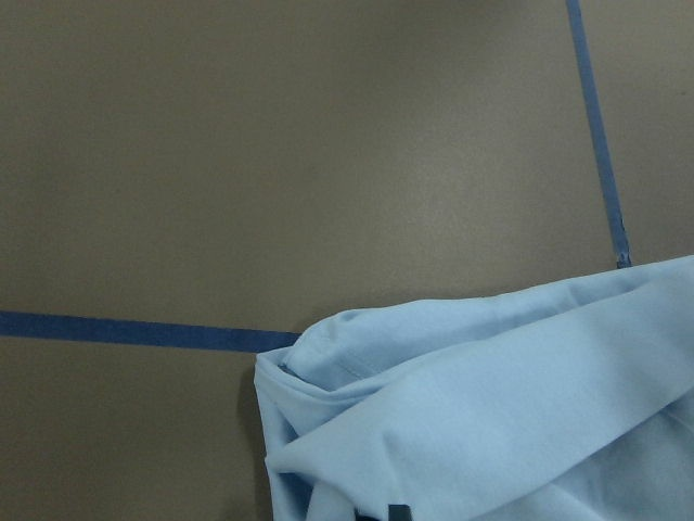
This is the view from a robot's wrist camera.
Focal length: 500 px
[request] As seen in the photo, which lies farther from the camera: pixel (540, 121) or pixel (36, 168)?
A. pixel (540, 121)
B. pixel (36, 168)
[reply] A. pixel (540, 121)
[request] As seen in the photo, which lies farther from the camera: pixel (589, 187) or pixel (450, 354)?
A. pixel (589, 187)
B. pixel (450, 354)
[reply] A. pixel (589, 187)
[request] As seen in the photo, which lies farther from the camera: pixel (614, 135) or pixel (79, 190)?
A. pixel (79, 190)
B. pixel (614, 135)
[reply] B. pixel (614, 135)
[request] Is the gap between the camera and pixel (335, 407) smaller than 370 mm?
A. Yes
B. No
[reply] A. Yes
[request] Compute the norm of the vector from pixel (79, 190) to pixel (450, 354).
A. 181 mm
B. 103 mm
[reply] A. 181 mm
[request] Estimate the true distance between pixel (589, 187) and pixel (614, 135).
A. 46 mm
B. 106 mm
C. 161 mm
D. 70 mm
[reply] A. 46 mm
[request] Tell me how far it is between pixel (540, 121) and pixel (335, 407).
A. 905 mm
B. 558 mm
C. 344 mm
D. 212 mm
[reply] D. 212 mm
